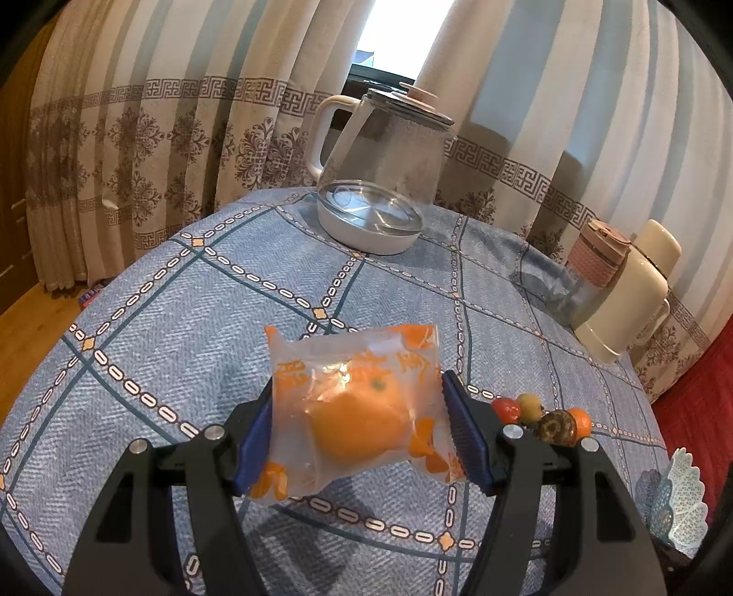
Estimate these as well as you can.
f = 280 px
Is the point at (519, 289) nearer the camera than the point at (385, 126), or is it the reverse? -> point at (385, 126)
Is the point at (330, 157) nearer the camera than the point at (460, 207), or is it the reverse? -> point at (330, 157)
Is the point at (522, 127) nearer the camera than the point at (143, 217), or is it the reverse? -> point at (522, 127)
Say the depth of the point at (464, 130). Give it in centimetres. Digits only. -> 43.5
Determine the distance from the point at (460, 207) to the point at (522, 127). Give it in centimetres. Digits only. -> 21.8
